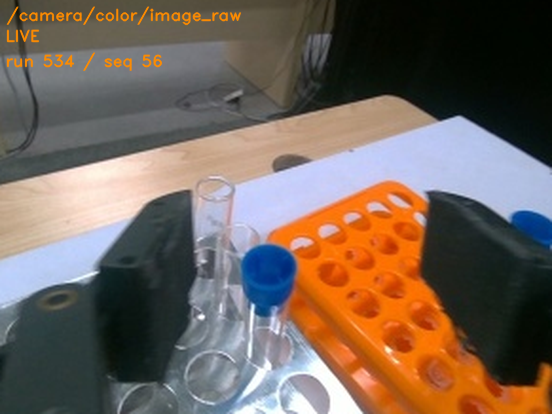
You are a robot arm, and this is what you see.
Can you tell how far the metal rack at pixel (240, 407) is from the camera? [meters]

0.136 m.

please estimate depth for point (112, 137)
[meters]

1.557 m.

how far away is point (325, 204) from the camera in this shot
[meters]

0.346 m.

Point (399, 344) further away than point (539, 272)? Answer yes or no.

Yes.

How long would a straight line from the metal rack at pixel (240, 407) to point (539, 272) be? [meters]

0.103 m.

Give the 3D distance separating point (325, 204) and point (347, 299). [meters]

0.141 m.

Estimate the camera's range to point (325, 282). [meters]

0.226 m.

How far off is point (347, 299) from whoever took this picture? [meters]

0.215 m.

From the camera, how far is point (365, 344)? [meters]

0.193 m.

